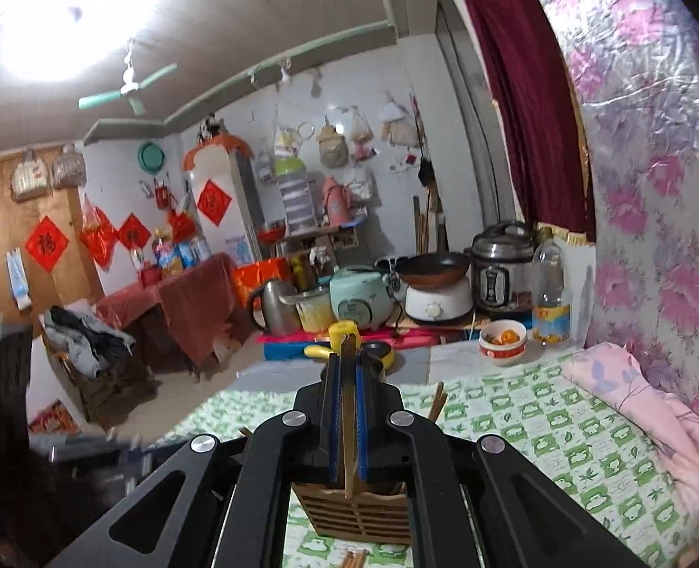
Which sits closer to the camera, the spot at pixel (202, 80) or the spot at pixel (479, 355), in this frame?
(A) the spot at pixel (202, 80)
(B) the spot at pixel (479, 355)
B
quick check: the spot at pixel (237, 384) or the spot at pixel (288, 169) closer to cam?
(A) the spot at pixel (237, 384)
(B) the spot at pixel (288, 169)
A
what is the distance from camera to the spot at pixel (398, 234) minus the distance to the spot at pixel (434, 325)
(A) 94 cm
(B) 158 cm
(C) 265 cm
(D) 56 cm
B
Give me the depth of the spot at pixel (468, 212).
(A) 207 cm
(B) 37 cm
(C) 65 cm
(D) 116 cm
A
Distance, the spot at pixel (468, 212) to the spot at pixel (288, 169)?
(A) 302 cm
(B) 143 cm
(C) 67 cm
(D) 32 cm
B
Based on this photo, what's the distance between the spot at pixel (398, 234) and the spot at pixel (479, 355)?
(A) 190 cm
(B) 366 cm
A
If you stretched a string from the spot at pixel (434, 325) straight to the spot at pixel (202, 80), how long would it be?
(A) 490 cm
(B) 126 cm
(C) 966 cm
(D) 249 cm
D
